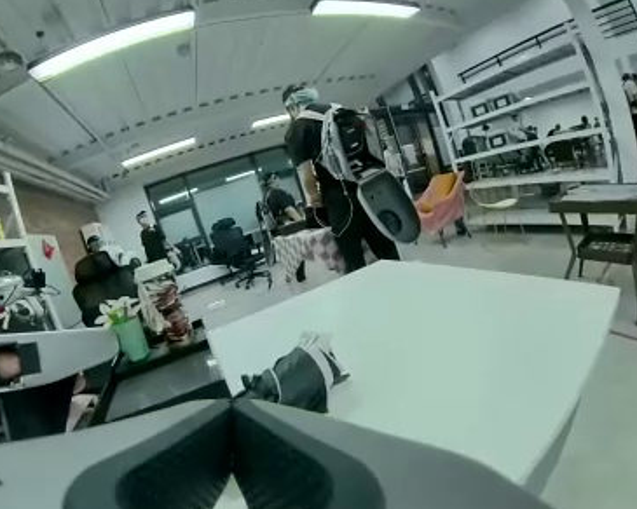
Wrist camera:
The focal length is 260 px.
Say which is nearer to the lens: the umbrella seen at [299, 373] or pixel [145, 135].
the umbrella seen at [299, 373]
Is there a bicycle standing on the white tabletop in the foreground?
No, there is not.
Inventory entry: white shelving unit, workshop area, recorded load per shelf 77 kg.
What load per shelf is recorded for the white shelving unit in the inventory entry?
The recorded load per shelf is 77 kg.
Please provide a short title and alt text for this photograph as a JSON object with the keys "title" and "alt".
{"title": "Gripper Above a White Table", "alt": "A wide-angle view past a gripper towards a white tabletop holding a dark bundled object, with people wearing backpack equipment in a bright room behind it."}
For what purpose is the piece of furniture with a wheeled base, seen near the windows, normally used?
Sitting at a desk
